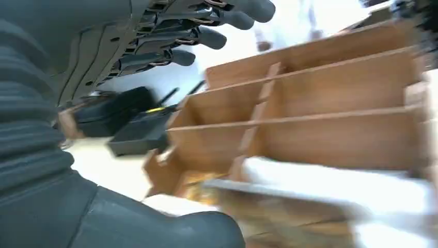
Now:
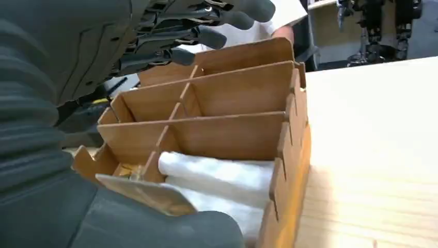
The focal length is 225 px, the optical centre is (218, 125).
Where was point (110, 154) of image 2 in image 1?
[178, 160]
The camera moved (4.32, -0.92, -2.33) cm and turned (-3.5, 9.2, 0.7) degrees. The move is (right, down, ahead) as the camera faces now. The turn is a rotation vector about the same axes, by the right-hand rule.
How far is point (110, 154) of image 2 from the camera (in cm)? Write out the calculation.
Same point in image 1: (178, 160)
Lens distortion: small
With the camera's turn undone = (178, 160) rotated by (3.5, -9.2, -0.7) degrees = (140, 148)
Disparity in x = 140 − 110 = 30 px
Pixels from centre = 140 − 218 = -78 px
Depth = (focal length × move right − pixels from centre × move ahead) ÷ disparity = (225 × 4.32 − (-78) × (-2.33)) ÷ 30 = (972 − 181.74) ÷ 30 = 790.26 ÷ 30 = 26.3 cm
